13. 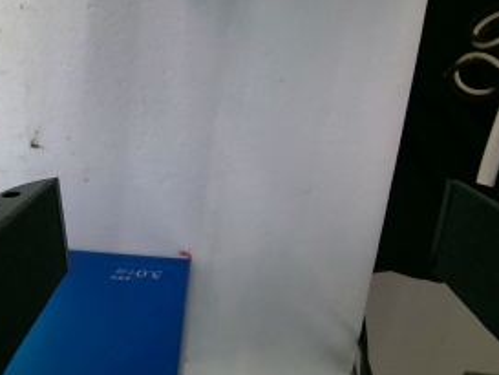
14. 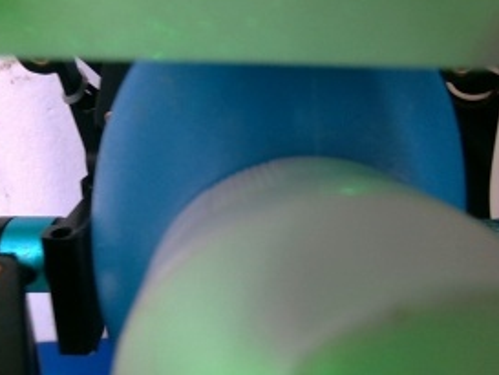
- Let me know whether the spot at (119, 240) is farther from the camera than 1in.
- yep
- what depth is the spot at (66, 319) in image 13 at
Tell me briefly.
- 8in or so.
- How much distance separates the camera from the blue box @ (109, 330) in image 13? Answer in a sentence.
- The depth is 8in.
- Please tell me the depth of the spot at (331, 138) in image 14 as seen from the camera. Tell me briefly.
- Roughly 3in.
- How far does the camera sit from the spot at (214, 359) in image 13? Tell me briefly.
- About 13in.
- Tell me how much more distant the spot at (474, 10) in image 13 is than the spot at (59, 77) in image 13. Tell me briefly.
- Around 5in, I think.
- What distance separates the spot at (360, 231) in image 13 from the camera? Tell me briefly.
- Roughly 12in from the viewpoint.
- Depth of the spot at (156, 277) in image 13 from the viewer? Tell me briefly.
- Approximately 10in.
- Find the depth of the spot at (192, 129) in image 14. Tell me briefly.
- Roughly 3in from the viewpoint.
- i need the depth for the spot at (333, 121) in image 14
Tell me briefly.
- 3in, roughly.
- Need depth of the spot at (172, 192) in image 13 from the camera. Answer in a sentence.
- I'd say 11in.
